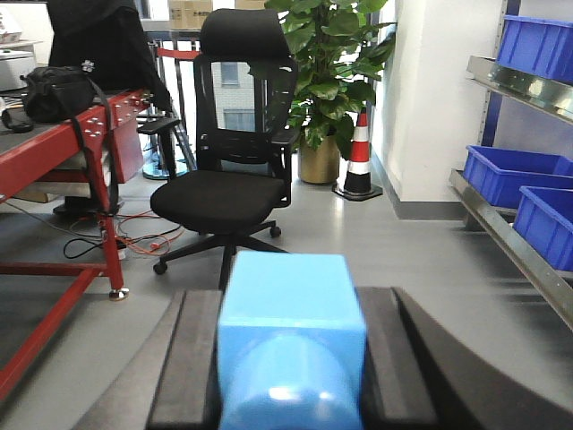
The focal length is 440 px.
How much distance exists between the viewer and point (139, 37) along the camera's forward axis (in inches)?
67.61

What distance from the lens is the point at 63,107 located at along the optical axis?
4.680 ft

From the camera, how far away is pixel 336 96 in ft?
7.788

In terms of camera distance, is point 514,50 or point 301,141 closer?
point 514,50

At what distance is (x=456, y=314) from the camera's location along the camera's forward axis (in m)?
1.681

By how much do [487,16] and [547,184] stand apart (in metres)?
0.757

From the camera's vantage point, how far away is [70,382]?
1415 millimetres

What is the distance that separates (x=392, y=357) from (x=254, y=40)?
1861 mm

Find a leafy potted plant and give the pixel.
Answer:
(327, 63)

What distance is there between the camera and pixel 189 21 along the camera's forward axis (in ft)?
8.148

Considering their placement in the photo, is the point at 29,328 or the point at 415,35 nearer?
the point at 29,328

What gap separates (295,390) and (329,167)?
8.787 feet

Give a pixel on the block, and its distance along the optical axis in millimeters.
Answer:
[291, 305], 88 millimeters

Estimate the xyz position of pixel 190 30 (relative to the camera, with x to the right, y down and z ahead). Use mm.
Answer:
(-546, -958, 2518)

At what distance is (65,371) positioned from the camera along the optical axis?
1458 millimetres

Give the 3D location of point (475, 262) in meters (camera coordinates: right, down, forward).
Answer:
(0.843, 0.276, 1.996)

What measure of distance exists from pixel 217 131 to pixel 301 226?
0.676 metres

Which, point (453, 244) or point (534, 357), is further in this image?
point (453, 244)

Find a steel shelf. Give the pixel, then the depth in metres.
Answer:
(501, 225), 1.639 metres

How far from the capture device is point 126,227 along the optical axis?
2.334 meters
